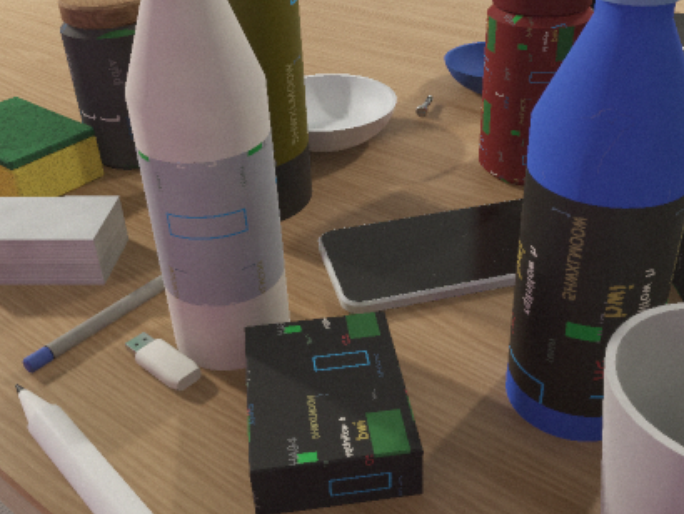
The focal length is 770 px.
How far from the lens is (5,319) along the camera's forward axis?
0.43 m

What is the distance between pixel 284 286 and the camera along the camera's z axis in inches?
15.30

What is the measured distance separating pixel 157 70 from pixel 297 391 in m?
0.14

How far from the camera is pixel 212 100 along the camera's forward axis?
309 millimetres

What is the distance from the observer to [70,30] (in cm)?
51.4

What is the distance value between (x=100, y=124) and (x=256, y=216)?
24.9 centimetres

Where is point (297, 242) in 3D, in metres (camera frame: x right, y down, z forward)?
(-0.027, -0.009, 0.478)

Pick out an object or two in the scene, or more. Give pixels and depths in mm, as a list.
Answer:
- USB stick (164, 361): 380 mm
- pen (92, 326): 408 mm
- phone (424, 257): 444 mm

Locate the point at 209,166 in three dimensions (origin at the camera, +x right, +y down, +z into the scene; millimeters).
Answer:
(-55, -38, 322)

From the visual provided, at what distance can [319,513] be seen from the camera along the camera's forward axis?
1.030 ft

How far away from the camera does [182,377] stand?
371mm

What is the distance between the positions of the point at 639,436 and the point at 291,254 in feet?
0.92

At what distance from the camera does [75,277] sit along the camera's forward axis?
0.45 m

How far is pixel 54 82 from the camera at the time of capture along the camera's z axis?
0.72m
